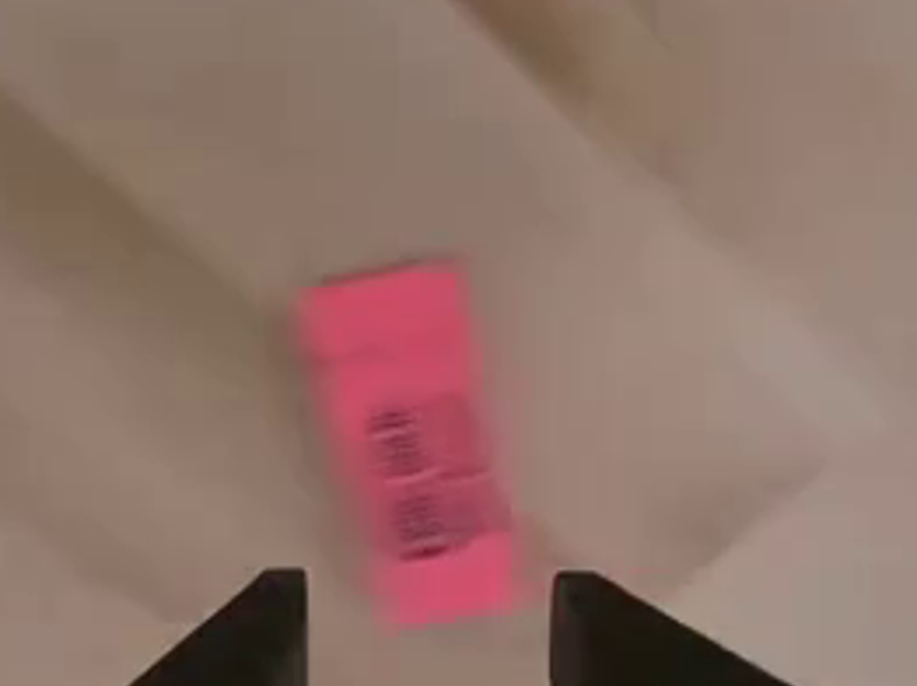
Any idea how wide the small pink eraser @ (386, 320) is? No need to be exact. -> 2 centimetres
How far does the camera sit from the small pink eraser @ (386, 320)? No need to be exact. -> 14 centimetres
